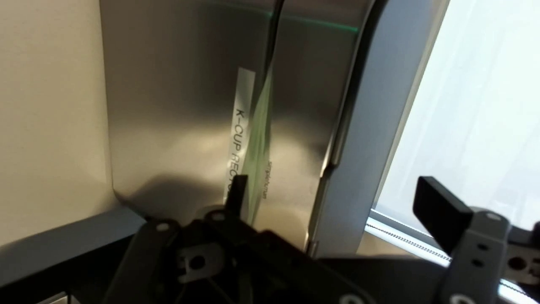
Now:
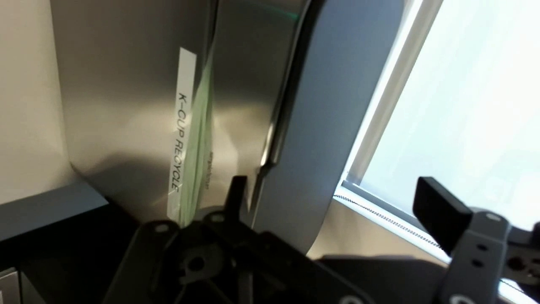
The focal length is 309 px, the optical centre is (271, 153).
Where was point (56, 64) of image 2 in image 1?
[105, 96]
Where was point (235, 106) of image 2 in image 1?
[295, 115]
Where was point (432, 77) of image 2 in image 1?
[436, 99]
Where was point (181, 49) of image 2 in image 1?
[239, 68]
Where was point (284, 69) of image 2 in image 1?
[346, 77]
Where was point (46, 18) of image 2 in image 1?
[99, 55]
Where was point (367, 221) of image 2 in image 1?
[386, 243]
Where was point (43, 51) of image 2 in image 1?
[95, 84]
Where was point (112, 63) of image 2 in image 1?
[166, 89]
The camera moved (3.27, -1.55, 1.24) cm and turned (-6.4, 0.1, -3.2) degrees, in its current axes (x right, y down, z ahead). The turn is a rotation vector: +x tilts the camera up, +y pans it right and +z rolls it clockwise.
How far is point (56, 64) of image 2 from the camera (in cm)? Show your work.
In image 1: (105, 96)
Lens distortion: small
With the camera's turn undone = (105, 96) rotated by (6.4, -0.1, 3.2) degrees = (104, 50)
Parallax in x = 104 − 56 = 48 px
Pixels from centre = 104 − 271 = -167 px
Depth = (focal length × move right − pixels from centre × move ahead) / parallax = (309 × 3.27 − (-167) × 1.24) / 48 = (1010.43 − (-207.08)) / 48 = 1217.51 / 48 = 25.4 cm
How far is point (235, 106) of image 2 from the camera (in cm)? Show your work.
In image 1: (295, 115)
Lens distortion: small
With the camera's turn undone = (295, 115) rotated by (6.4, -0.1, 3.2) degrees = (298, 81)
Parallax in x = 298 − 235 = 63 px
Pixels from centre = 298 − 271 = 27 px
Depth = (focal length × move right − pixels from centre × move ahead) / parallax = (309 × 3.27 − 27 × 1.24) / 63 = (1010.43 − 33.48) / 63 = 976.95 / 63 = 15.5 cm
